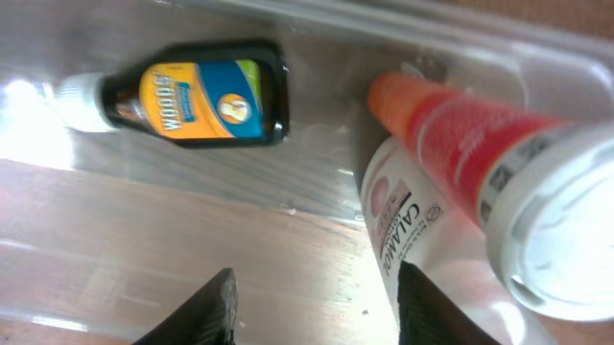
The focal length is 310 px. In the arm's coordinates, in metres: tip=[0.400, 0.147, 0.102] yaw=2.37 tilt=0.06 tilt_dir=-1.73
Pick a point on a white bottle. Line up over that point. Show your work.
White bottle: pixel (423, 233)
Spot straight below the gripper: (310, 162)
Gap right in the picture: about 0.042 m
Gap up in the picture: about 0.007 m, ignoring height (the point only appears below the landing spot because of the viewpoint)
Picture right, in the arm's axes = (cos(yaw), sin(yaw)) = (cos(2.37), sin(2.37)) = (-0.717, 0.697)
Picture up, in the arm's axes = (-sin(yaw), cos(yaw)) = (-0.697, -0.717)
Move = gap right * picture right + gap up * picture up = 0.042 * (-0.717, 0.697) + 0.007 * (-0.697, -0.717) = (-0.035, 0.024) m
Target = tip + move = (0.400, 0.147) + (-0.035, 0.024) = (0.365, 0.171) m
Length of the move = sqrt((-0.035)^2 + 0.024^2) = 0.042 m
Lined up before moving (within 0.02 m)? 0.042 >= 0.02, so no
